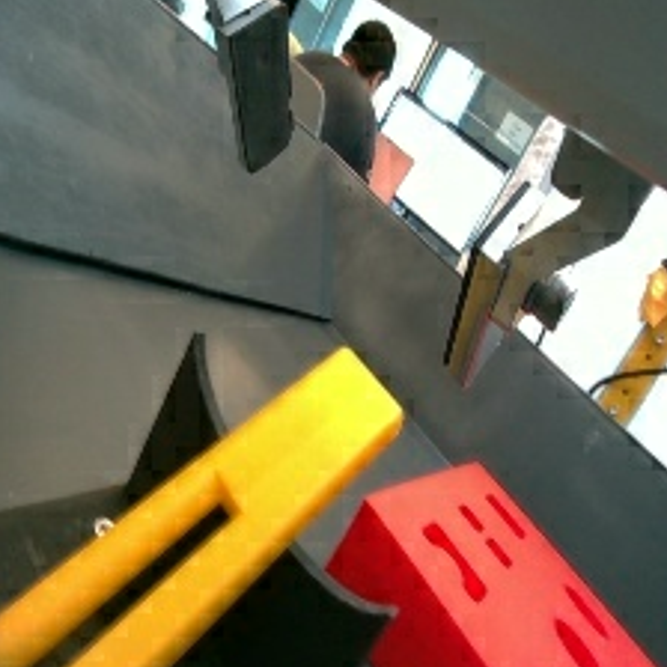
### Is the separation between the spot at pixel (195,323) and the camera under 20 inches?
yes

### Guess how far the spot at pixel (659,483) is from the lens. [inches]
I'd say 18.9 inches.

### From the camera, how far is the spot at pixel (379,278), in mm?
Estimated at 641 millimetres.

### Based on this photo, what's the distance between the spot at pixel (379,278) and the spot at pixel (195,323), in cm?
Estimated: 30.8 centimetres.

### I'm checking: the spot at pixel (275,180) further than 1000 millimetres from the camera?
no

